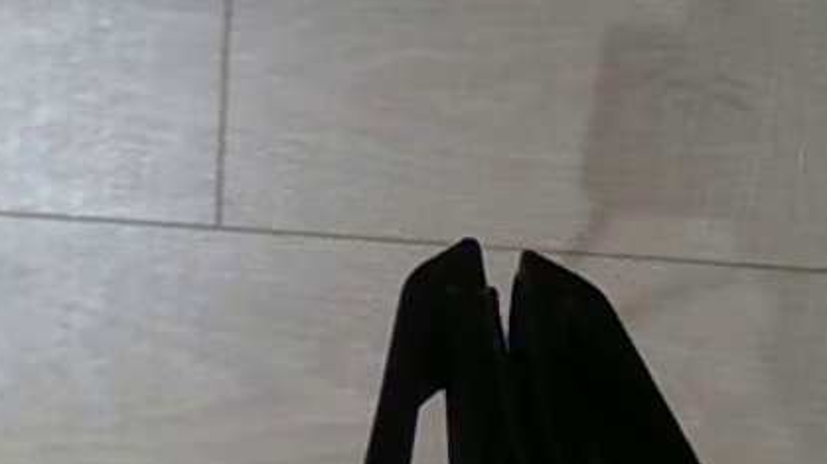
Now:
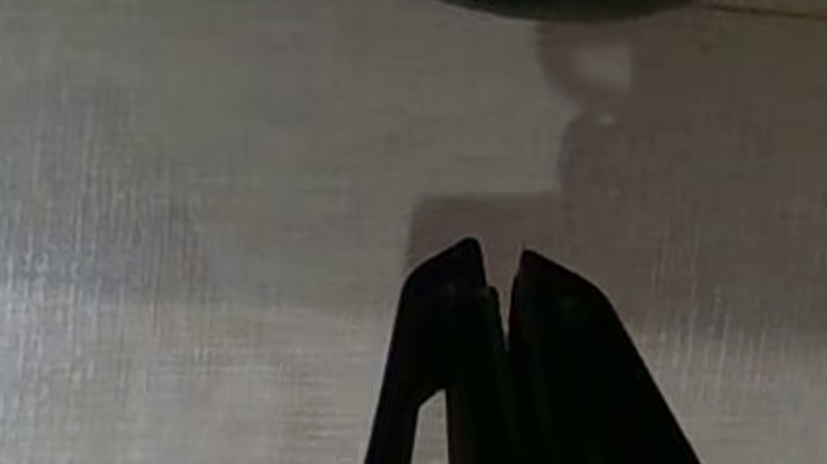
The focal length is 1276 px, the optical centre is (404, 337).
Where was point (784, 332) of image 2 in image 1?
out of view
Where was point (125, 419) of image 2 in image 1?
out of view
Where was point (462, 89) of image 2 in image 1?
out of view
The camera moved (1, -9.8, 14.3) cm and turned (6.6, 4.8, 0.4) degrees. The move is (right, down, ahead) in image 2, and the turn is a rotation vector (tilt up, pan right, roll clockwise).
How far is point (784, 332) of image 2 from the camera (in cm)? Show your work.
In image 1: out of view, so can't triangulate
Depth ≈ 28.3 cm
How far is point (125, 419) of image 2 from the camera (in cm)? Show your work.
In image 1: out of view, so can't triangulate
Depth ≈ 27.1 cm
